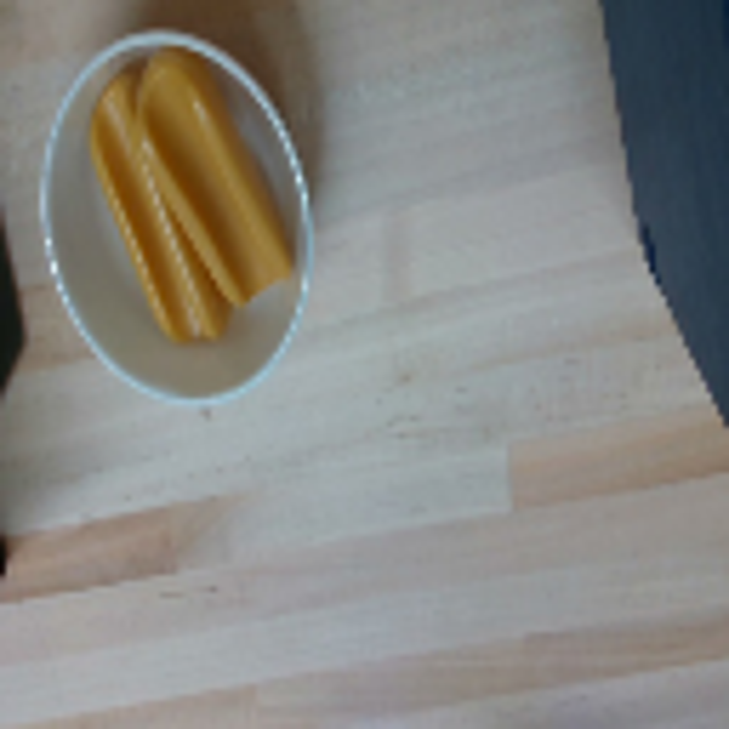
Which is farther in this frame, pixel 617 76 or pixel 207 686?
pixel 207 686

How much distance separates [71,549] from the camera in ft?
1.419

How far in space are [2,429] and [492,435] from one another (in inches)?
11.13

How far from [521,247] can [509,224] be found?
0.038 ft

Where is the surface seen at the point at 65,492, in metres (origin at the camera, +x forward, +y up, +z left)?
(0.421, -0.058, 0.178)

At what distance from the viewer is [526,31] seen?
1.125ft

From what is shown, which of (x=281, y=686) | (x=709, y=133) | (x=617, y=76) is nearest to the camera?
(x=709, y=133)

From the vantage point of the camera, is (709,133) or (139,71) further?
(139,71)

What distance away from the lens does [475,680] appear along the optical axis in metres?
0.464

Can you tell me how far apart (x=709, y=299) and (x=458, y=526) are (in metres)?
0.204

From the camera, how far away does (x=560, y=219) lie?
37.0 cm

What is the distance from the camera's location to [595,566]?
0.437 metres

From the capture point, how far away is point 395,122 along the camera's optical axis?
1.174 feet

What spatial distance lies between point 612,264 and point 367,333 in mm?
134

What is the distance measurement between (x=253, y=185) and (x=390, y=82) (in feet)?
0.257

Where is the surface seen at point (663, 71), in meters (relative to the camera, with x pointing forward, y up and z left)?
(0.258, 0.079, -0.108)

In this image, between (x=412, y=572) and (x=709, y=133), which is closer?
(x=709, y=133)

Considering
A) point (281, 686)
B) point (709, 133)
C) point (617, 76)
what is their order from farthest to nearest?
point (281, 686)
point (617, 76)
point (709, 133)

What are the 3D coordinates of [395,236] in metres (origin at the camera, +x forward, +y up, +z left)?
(0.376, 0.051, -0.016)

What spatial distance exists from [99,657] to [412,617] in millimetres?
203

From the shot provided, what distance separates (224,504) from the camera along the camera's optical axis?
16.65 inches

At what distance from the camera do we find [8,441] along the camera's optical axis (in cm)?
41.1

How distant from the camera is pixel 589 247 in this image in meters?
0.375
